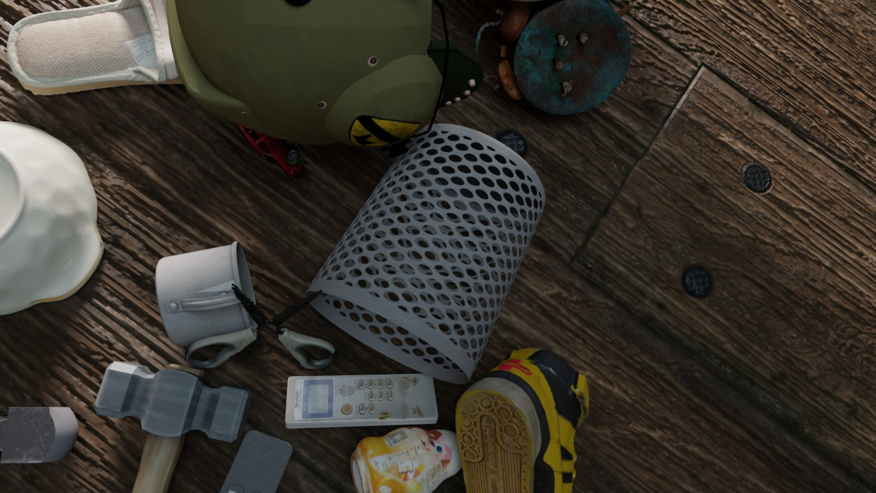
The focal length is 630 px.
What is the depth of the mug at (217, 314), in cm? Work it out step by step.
Edges: (158, 307), (252, 283)
Real size ≈ 8.3 cm
Apparent size = √((252 − 158)² + (307 − 283)²) = 97 px
Depth = focal length × real size / apparent size = 630 × 8.3 / 97 = 53.9 cm
